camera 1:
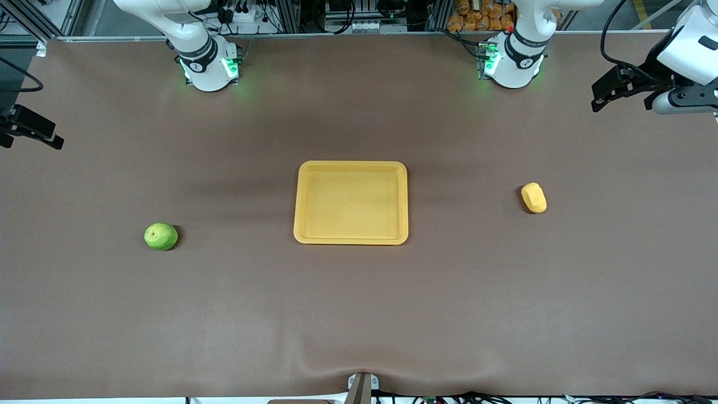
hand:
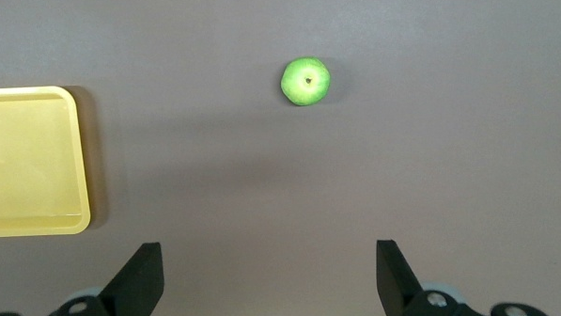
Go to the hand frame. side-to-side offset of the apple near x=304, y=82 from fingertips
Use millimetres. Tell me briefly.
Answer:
Just about 32mm right.
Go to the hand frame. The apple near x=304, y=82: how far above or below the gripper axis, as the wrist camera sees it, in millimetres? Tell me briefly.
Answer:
64mm up in the wrist view.
